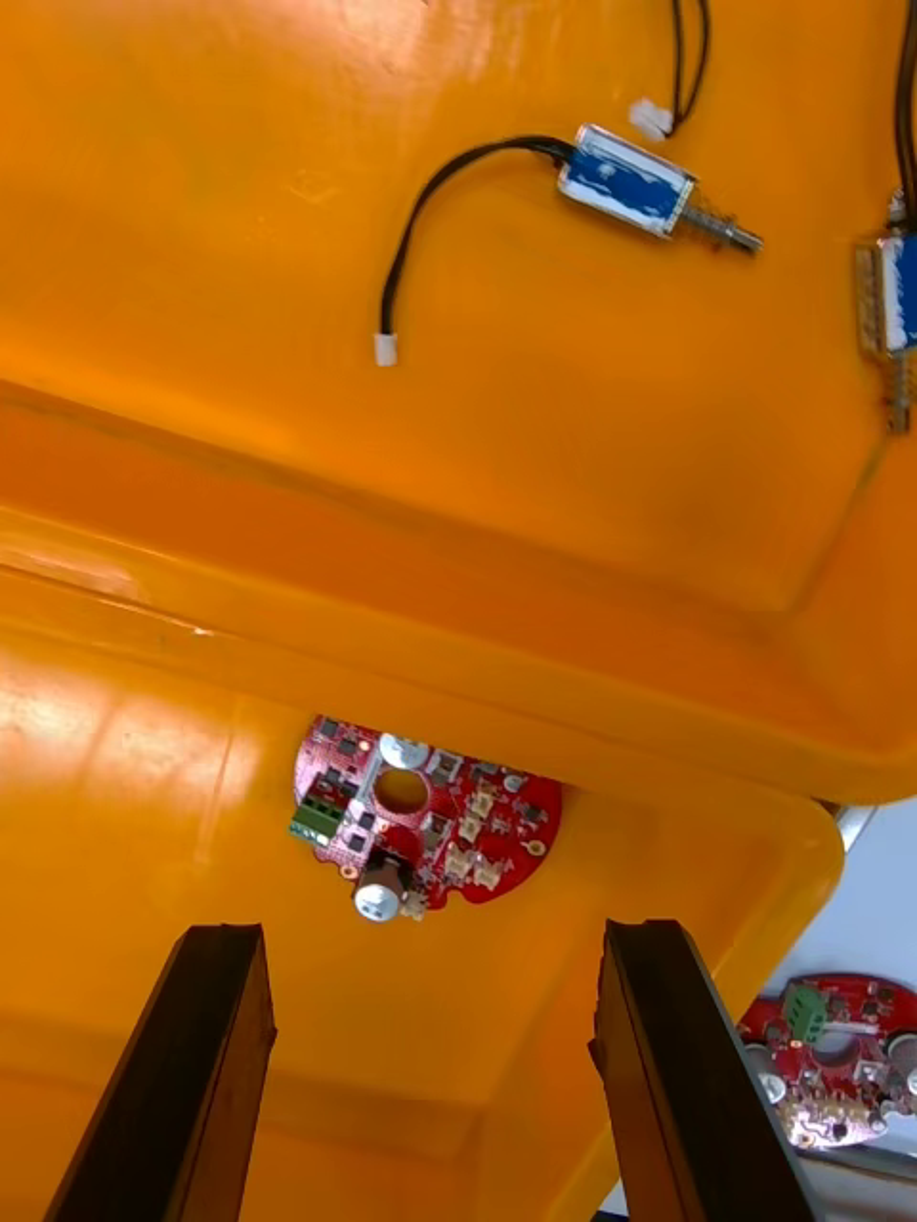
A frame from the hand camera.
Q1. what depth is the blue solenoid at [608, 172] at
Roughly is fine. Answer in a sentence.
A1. The z-distance from the camera to the blue solenoid at [608, 172] is 7 in.

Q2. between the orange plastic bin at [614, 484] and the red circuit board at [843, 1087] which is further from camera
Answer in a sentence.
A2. In terms of distance to the camera, between the orange plastic bin at [614, 484] and the red circuit board at [843, 1087] the larger belongs to the red circuit board.

